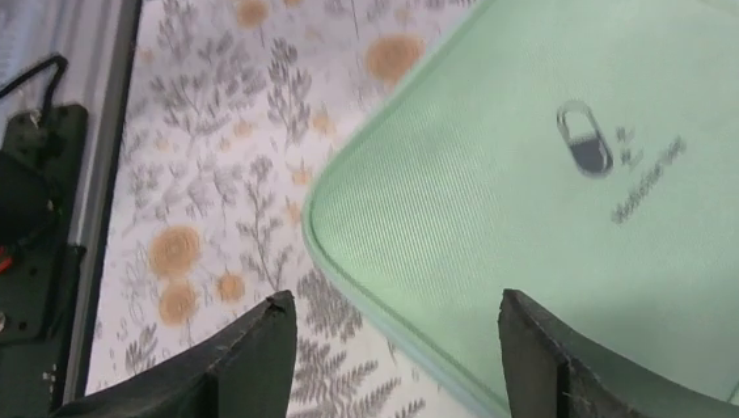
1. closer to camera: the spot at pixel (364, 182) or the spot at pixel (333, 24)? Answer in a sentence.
Of the spot at pixel (364, 182) and the spot at pixel (333, 24), the one in front from the camera's view is the spot at pixel (364, 182).
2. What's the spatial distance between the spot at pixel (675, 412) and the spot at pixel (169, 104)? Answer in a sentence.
In the real scene, the spot at pixel (675, 412) and the spot at pixel (169, 104) are separated by 47.0 cm, point to point.
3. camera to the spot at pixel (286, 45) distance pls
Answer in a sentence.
In this image, the depth of the spot at pixel (286, 45) is roughly 47.8 cm.
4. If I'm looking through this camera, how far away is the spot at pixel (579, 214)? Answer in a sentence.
In camera coordinates, the spot at pixel (579, 214) has a depth of 25.3 cm.
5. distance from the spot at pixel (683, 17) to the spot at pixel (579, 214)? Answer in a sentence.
The Euclidean distance from the spot at pixel (683, 17) to the spot at pixel (579, 214) measures 13.0 cm.
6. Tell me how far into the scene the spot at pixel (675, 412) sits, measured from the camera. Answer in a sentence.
Seen from the camera, the spot at pixel (675, 412) lies at a depth of 6.6 cm.
